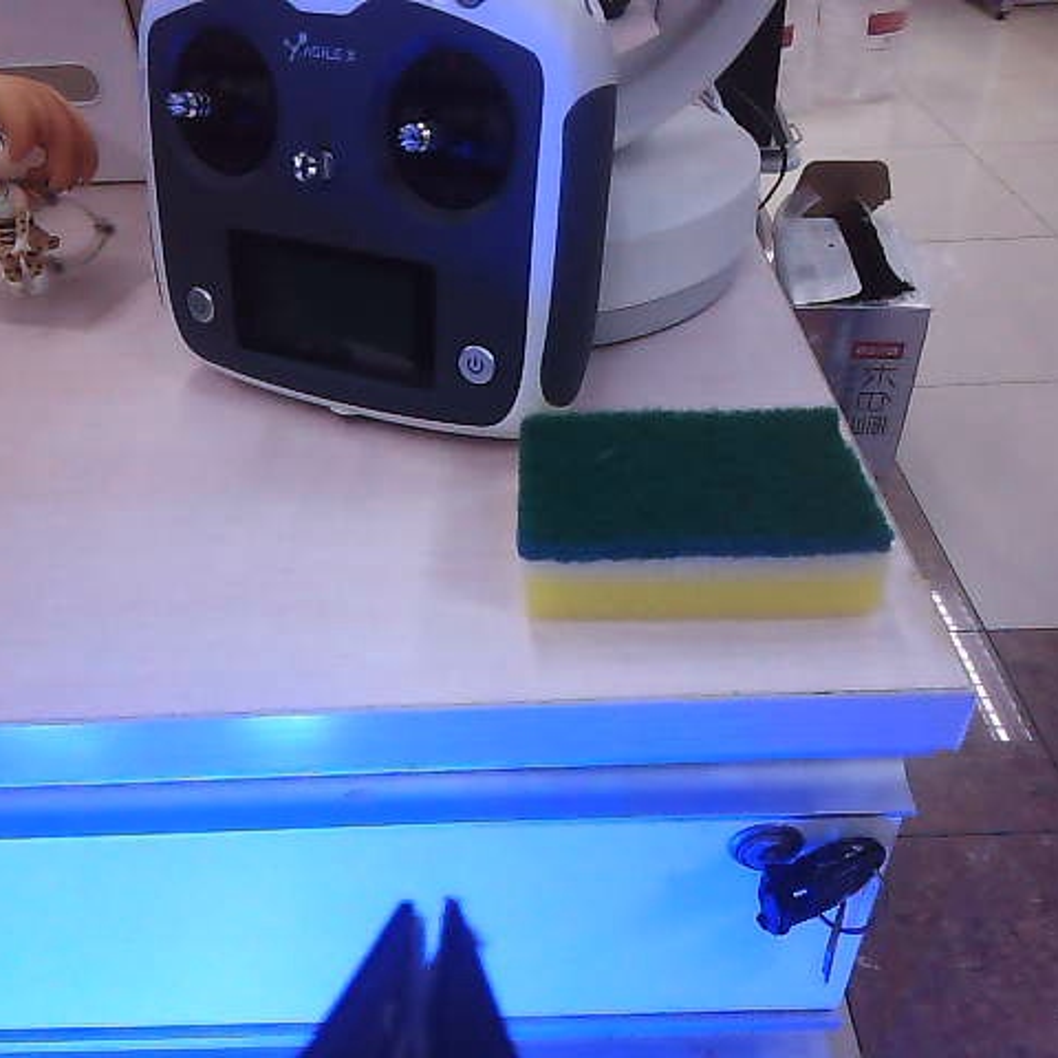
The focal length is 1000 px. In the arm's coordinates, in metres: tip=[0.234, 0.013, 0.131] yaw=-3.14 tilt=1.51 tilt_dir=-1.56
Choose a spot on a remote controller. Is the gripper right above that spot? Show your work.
Remote controller: at (380, 199)
Spot straight below the gripper: below the picture
Gap right in the picture ~ -0.044 m
Gap up in the picture ~ 0.272 m
Picture right, in the arm's axes = (cos(yaw), sin(yaw)) = (cos(-3.14), sin(-3.14)) = (-1.000, -0.002)
Picture up, in the arm's axes = (-sin(yaw), cos(yaw)) = (0.002, -1.000)
Move = gap right * picture right + gap up * picture up = -0.044 * (-1.000, -0.002) + 0.272 * (0.002, -1.000) = (0.045, -0.272) m
Goal = tip + move = (0.234, 0.013) + (0.045, -0.272) = (0.279, -0.259) m
Distance to move = sqrt(0.045**2 + (-0.272)**2) = 0.276 m
Lined up (within 0.02 m)? 0.276 >= 0.02, so no
